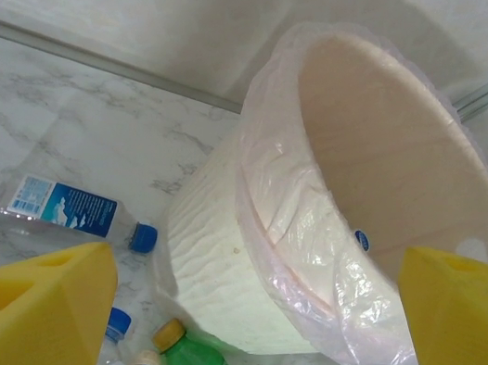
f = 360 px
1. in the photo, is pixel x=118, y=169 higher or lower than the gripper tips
higher
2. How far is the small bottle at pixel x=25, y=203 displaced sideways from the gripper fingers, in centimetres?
21.5 centimetres to the left
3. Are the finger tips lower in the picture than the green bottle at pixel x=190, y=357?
no
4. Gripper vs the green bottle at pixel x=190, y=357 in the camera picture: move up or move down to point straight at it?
down
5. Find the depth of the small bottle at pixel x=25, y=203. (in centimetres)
about 33.2 centimetres
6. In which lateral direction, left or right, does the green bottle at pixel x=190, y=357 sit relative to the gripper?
left
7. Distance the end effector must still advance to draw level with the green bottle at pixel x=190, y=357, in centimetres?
about 14.2 centimetres
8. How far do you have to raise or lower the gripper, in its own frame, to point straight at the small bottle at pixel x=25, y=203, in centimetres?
13.3 centimetres down
